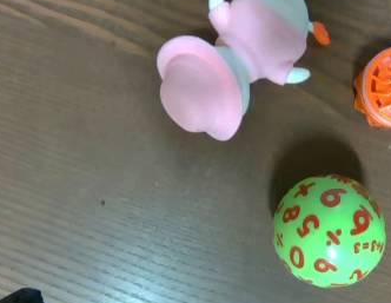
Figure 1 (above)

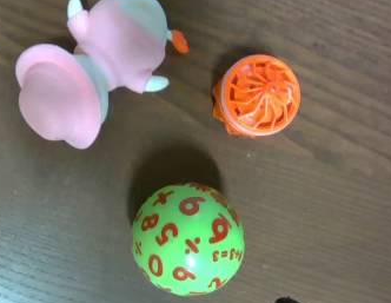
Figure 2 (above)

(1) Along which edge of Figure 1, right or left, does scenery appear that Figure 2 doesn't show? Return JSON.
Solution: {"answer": "left"}
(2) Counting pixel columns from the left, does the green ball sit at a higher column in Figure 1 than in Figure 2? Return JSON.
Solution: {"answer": "yes"}
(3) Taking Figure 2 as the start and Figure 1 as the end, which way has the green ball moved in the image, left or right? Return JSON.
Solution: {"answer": "right"}
